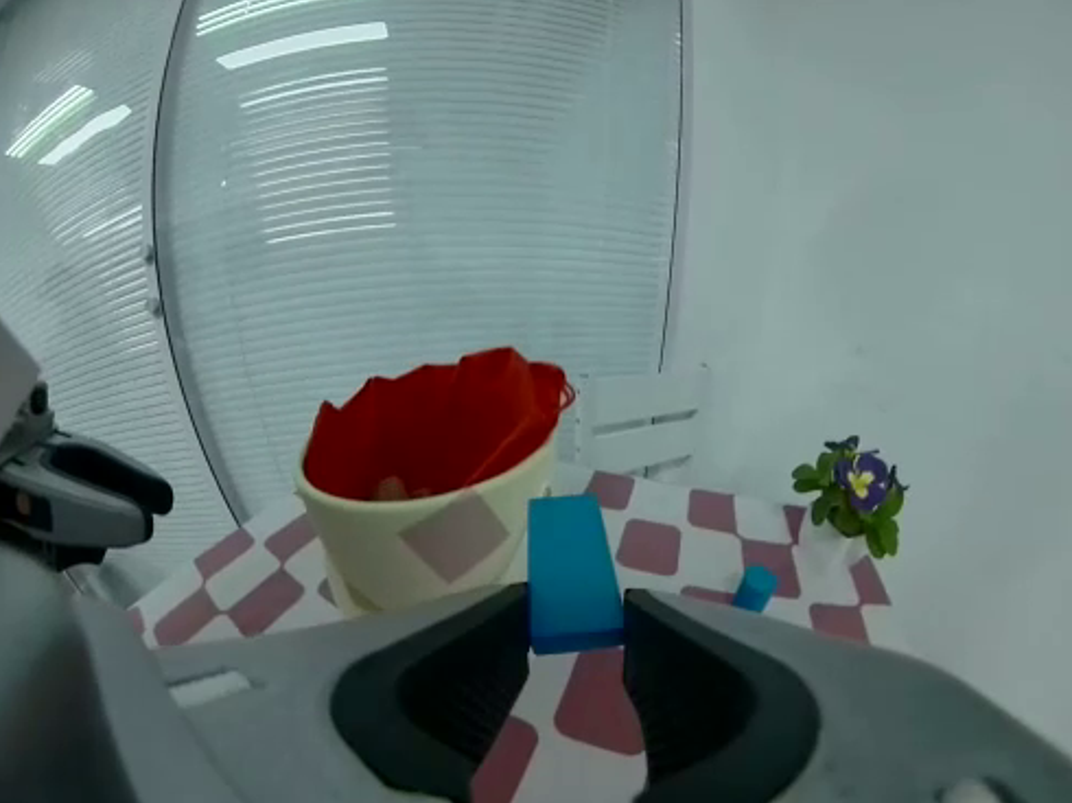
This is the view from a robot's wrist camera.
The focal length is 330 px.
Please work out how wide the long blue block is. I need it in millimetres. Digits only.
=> 31
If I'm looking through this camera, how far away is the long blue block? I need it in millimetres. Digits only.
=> 115
